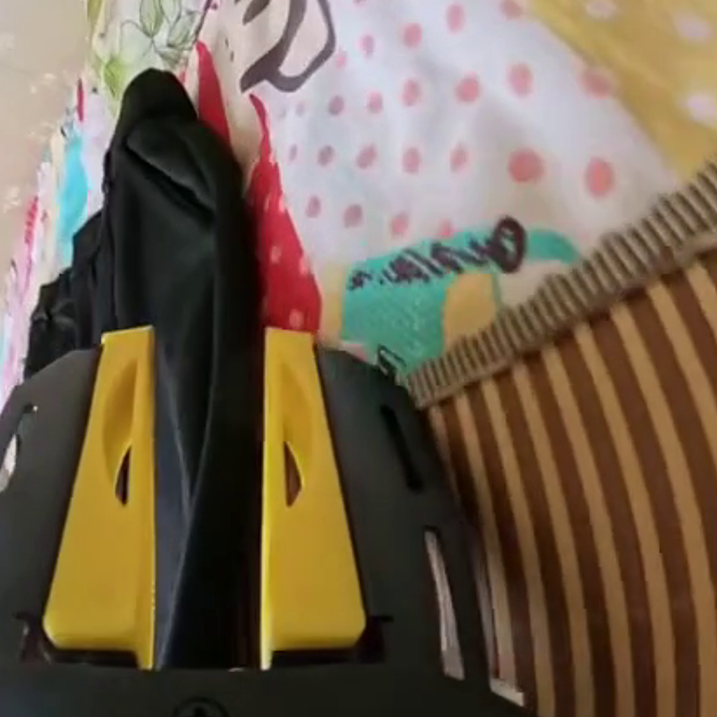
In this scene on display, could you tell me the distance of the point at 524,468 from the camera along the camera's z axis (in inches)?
3.61

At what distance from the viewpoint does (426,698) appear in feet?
0.168

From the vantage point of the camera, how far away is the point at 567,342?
0.295ft

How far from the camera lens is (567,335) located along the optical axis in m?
0.090
